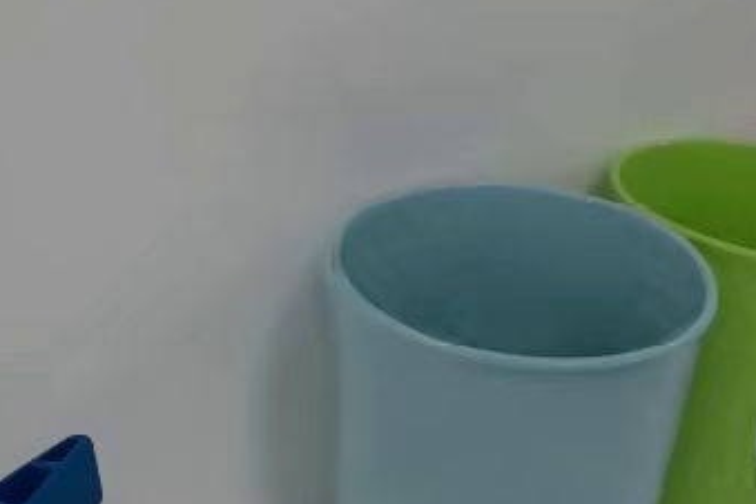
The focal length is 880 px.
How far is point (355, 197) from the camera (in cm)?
42.2
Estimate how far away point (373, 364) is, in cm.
33.3
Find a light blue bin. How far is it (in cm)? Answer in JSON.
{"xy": [509, 413], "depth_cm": 31.6}
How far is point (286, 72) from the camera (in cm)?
37.9
